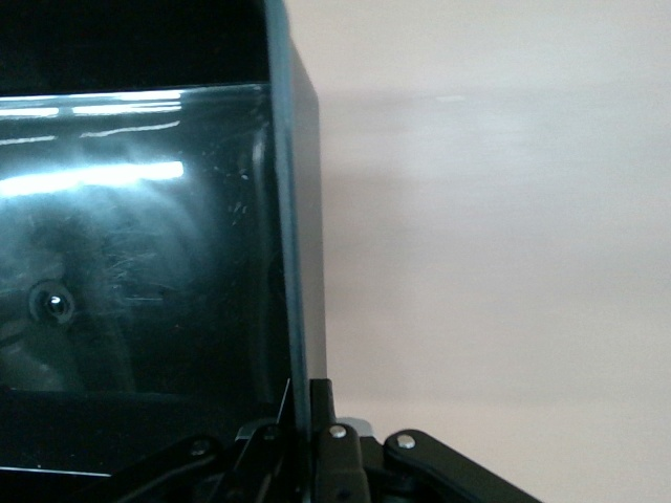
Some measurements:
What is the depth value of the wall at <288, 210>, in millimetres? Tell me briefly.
Looks like 109 mm.
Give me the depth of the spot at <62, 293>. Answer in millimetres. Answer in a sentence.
It's 257 mm away.
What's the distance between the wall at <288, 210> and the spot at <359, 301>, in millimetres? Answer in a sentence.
It's about 266 mm.
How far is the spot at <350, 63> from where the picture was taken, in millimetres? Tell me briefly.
Roughly 330 mm from the viewpoint.
